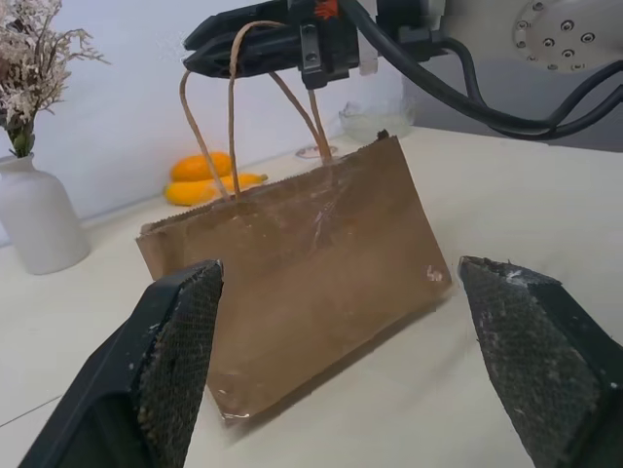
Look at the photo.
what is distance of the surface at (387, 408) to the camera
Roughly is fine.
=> 24 cm
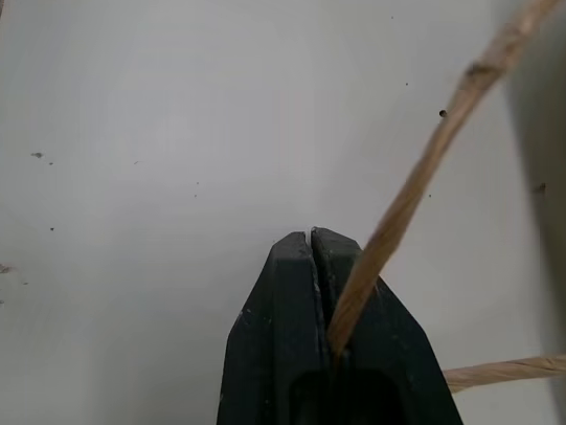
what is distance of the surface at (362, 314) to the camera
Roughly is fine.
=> 7 cm
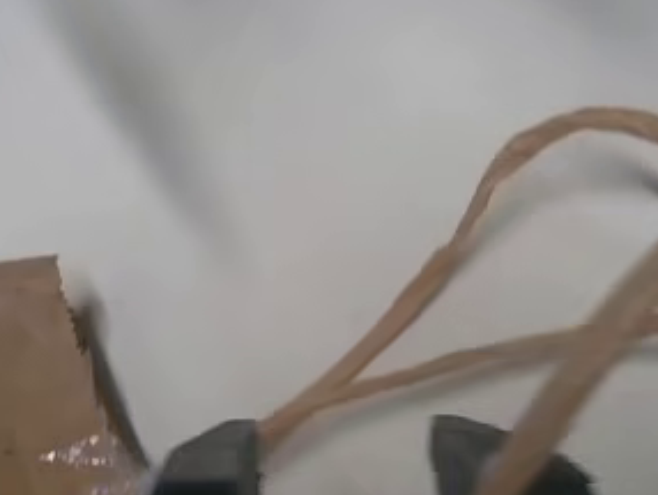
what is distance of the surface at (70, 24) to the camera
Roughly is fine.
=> 23 cm
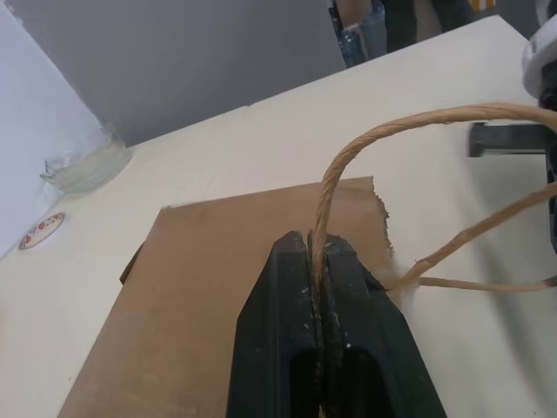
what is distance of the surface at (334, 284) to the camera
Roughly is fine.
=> 7 cm
